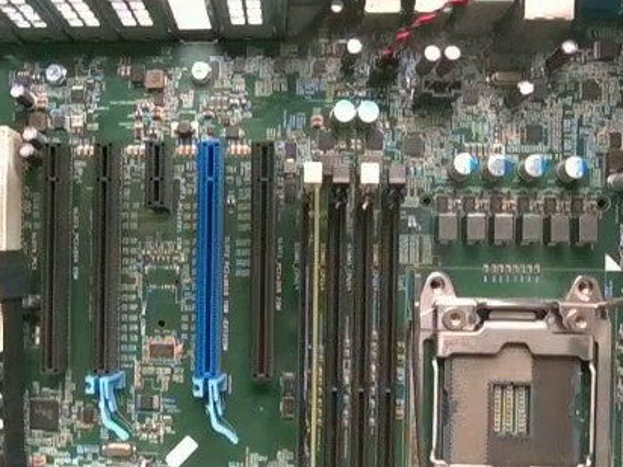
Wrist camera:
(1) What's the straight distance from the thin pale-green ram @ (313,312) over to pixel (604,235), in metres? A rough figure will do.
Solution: Around 0.11m, point to point.
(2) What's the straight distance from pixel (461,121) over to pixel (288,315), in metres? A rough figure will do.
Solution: Around 0.10m, point to point.
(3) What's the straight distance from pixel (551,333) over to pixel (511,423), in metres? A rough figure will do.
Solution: Around 0.04m, point to point.
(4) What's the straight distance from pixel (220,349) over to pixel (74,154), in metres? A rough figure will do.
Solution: Around 0.10m, point to point.
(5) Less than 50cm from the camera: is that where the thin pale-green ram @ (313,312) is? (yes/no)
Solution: Yes
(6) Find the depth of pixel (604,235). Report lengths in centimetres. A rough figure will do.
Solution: It's about 24cm away.
